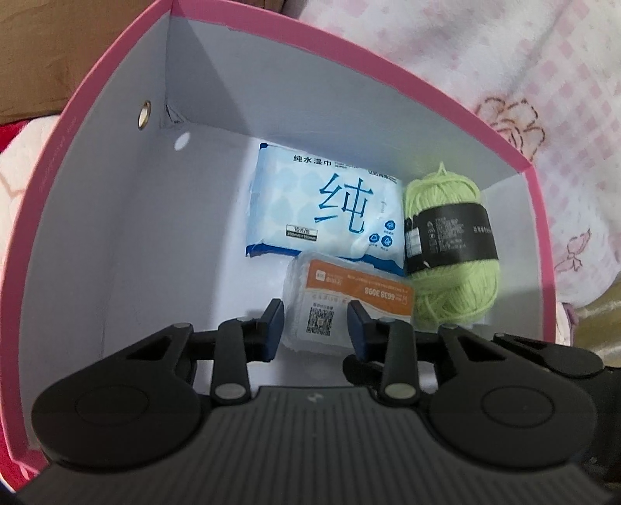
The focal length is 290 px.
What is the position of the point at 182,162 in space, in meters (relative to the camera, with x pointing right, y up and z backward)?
(-0.091, 0.053, -0.183)

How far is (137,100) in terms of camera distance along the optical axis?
121 mm

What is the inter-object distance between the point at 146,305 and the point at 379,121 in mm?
188

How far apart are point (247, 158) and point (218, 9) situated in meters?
0.114

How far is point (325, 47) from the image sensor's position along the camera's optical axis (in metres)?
0.127

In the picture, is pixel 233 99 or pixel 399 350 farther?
pixel 233 99

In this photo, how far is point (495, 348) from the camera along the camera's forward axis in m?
0.074

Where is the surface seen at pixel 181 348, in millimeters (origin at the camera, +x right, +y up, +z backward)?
(-39, -33, -76)

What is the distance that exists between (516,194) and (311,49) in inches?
7.78

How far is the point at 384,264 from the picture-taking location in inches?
7.83

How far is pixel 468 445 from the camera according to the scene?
0.128ft

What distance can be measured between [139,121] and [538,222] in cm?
28.6

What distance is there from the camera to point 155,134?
16.9 centimetres

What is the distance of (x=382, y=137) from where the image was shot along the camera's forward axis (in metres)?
0.191

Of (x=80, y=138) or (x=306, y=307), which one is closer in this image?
(x=80, y=138)

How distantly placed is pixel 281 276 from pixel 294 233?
0.032m

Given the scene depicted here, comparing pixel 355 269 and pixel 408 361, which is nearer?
pixel 408 361

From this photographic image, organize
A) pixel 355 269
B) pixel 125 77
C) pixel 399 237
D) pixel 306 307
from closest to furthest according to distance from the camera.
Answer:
pixel 125 77 → pixel 306 307 → pixel 355 269 → pixel 399 237

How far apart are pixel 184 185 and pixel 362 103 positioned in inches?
5.04

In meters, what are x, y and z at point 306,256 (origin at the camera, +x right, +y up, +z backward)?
(-0.004, -0.010, -0.171)

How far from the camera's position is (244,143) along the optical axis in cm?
20.5

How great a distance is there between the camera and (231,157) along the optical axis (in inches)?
7.83

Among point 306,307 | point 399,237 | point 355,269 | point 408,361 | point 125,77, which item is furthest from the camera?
point 399,237
